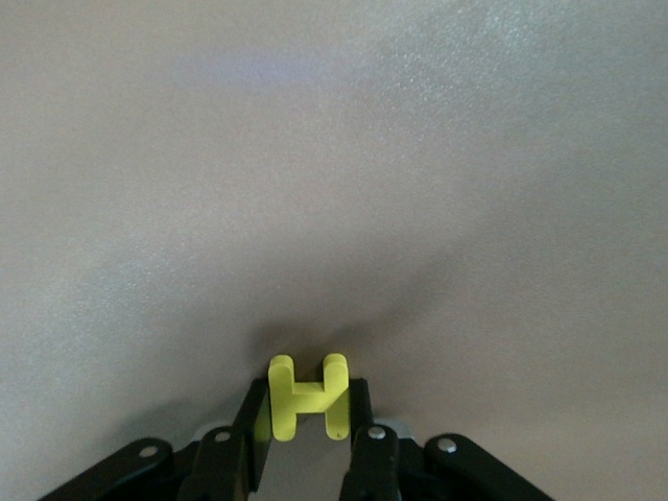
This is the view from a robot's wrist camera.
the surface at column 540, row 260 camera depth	14.3 cm.
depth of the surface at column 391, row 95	13.6 cm.
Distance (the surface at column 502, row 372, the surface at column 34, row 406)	18.8 cm.
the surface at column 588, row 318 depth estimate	14.6 cm.
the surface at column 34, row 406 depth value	16.5 cm.
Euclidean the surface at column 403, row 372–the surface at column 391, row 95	10.0 cm.
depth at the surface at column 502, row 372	15.1 cm.
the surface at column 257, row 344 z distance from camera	15.5 cm.
